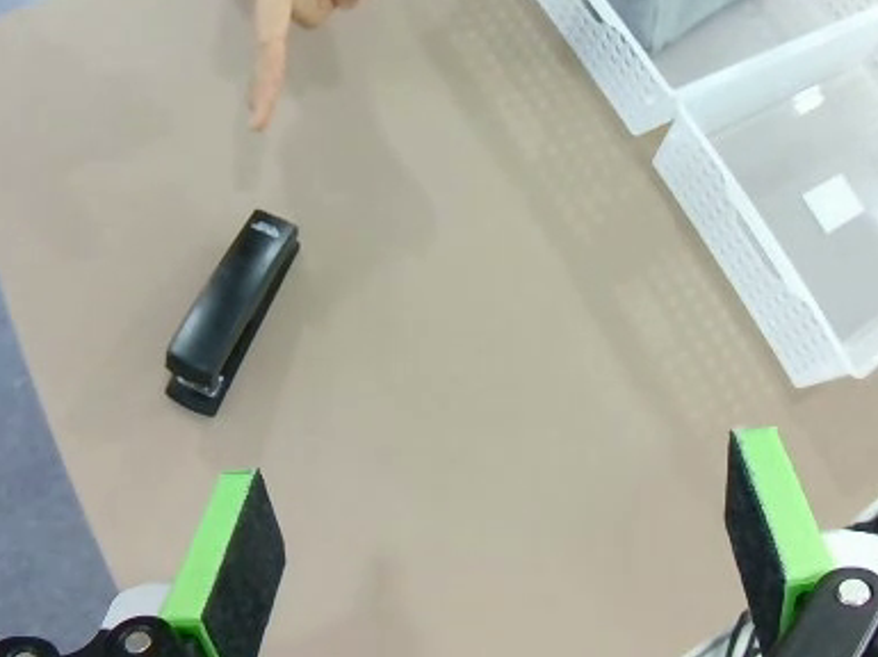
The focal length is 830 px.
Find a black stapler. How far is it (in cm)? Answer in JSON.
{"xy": [233, 313], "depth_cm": 43.6}
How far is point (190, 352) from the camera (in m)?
0.416
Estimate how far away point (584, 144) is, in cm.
57.6
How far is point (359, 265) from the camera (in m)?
0.514
